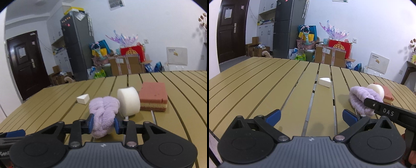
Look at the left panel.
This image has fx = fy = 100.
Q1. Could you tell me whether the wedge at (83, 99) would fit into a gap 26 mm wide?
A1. No

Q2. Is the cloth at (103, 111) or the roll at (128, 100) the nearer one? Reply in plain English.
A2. Looks like the cloth.

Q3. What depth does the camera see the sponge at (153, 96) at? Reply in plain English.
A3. Estimated at 194 mm.

